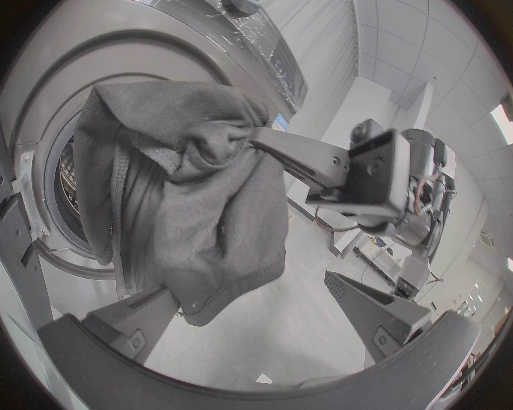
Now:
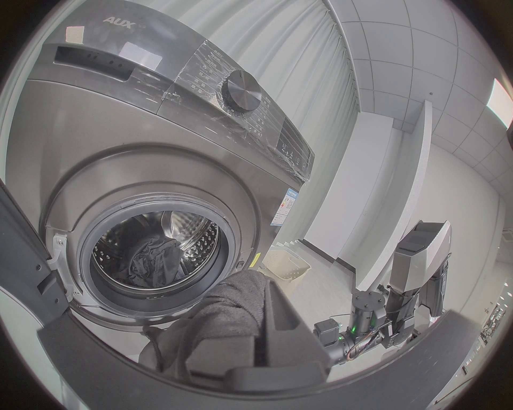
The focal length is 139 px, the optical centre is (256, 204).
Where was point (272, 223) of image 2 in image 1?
hidden
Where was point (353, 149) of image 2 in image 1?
[345, 112]
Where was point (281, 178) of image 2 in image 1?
[272, 97]
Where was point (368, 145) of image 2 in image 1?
[361, 110]
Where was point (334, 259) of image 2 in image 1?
[314, 217]
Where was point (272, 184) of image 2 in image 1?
[261, 102]
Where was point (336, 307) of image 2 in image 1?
[314, 260]
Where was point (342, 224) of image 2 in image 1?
hidden
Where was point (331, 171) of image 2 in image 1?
[320, 129]
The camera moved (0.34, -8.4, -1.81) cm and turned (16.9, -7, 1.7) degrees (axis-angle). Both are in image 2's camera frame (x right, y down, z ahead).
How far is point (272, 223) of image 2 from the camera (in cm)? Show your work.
Same point in image 1: hidden, so can't triangulate
Depth ≈ 37.8 cm
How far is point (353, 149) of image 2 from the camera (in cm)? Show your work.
Same point in image 1: (345, 112)
Lens distortion: too large to triangulate
Depth ≈ 203.0 cm
